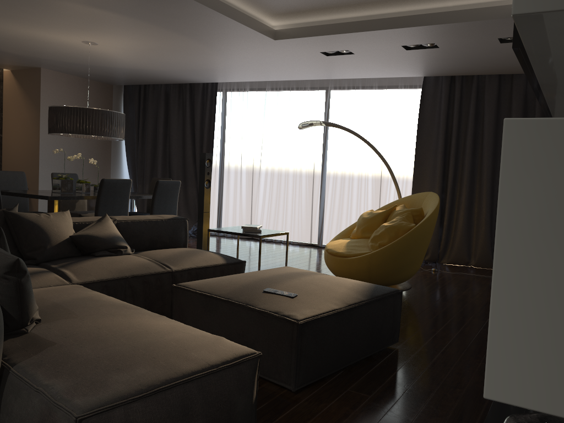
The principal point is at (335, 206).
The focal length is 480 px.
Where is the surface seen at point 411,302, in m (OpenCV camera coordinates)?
(0.69, 0.88, 4.42)

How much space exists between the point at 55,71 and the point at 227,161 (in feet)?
9.54

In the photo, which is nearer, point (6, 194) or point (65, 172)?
point (6, 194)

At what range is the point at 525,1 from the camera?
0.22 metres

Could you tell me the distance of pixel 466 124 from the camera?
640 cm

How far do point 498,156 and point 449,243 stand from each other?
1.33 meters

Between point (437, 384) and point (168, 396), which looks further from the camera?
point (437, 384)

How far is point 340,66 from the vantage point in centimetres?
612

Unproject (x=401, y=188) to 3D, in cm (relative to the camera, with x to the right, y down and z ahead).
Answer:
(98, -27, 711)

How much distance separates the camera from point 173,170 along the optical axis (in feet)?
27.2

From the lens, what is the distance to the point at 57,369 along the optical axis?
5.31ft

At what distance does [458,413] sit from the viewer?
232 centimetres

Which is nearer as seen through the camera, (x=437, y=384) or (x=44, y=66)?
(x=437, y=384)

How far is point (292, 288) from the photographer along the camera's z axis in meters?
2.83

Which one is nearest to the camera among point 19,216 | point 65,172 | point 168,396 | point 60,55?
point 168,396

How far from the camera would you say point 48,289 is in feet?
8.55

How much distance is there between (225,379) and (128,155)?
7.91m

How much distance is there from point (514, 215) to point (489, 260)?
6507 millimetres

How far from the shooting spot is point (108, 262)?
3256mm

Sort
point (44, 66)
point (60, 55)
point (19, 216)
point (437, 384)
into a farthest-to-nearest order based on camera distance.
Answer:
point (44, 66)
point (60, 55)
point (19, 216)
point (437, 384)

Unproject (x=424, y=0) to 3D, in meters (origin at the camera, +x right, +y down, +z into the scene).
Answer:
(0.79, -1.81, 4.25)

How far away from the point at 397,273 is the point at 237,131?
462 centimetres

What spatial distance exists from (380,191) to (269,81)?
2554 mm
